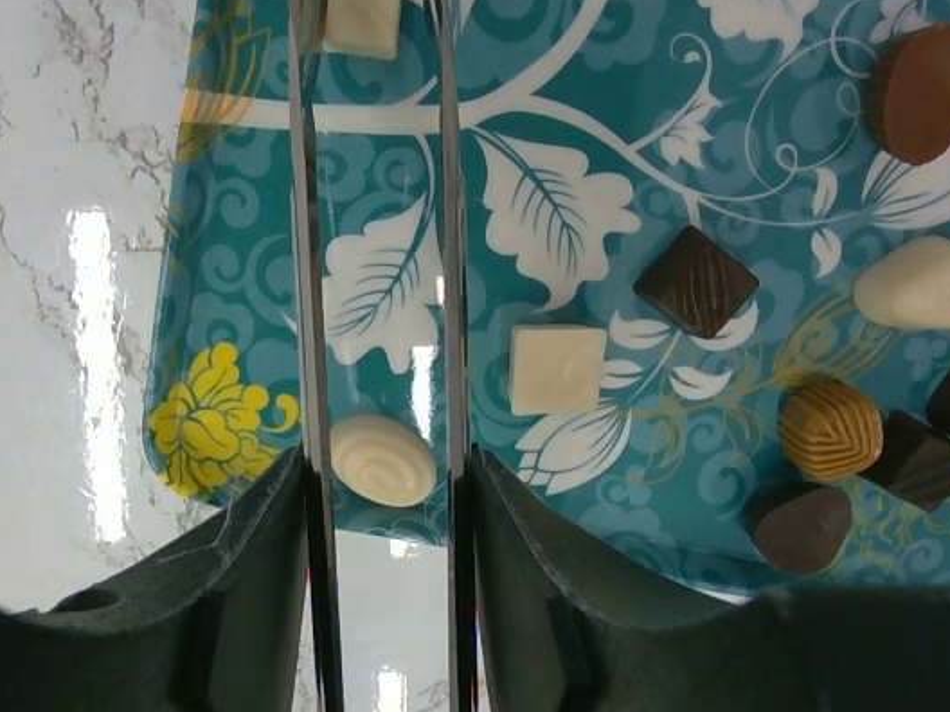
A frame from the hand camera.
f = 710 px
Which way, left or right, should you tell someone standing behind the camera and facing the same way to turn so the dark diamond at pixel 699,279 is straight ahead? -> Right.
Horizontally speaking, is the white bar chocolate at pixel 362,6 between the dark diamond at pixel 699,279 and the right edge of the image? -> No.
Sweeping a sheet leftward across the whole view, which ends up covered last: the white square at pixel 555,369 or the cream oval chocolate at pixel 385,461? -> The cream oval chocolate.
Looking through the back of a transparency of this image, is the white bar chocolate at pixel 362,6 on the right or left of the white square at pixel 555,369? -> Right.
